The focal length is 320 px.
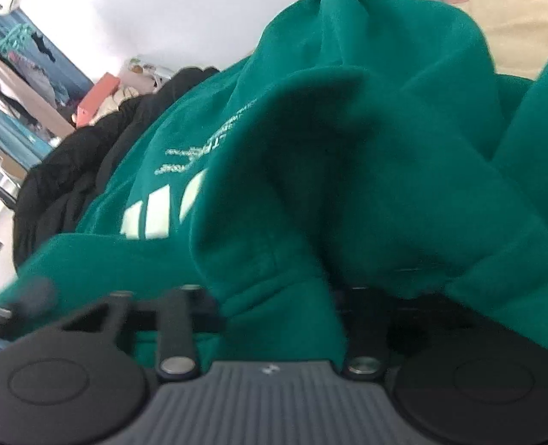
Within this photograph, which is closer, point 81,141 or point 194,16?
point 81,141

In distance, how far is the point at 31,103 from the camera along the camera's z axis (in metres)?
1.208

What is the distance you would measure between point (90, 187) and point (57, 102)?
1457 mm

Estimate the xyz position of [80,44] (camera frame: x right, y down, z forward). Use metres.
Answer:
(-1.386, -1.241, 1.692)

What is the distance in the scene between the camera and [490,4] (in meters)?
0.215

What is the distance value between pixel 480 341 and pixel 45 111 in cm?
182.3

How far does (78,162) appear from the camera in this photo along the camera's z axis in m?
0.665

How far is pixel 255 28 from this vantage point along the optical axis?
1.429 meters

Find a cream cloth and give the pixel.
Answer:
(532,19)

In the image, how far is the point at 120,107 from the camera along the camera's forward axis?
802 mm

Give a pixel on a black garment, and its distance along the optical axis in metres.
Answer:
[66,189], 0.635 metres

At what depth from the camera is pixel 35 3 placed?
1.379 metres

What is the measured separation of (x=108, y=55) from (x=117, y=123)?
4.899ft

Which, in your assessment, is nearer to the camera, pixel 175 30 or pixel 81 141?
pixel 81 141

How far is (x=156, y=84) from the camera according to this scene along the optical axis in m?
1.701

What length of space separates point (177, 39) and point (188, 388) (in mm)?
1943

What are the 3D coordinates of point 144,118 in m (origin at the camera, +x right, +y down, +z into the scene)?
(-0.255, -0.201, 0.564)

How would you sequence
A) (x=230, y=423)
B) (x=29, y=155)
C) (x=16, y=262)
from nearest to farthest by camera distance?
(x=230, y=423)
(x=16, y=262)
(x=29, y=155)

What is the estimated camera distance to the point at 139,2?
1385 mm
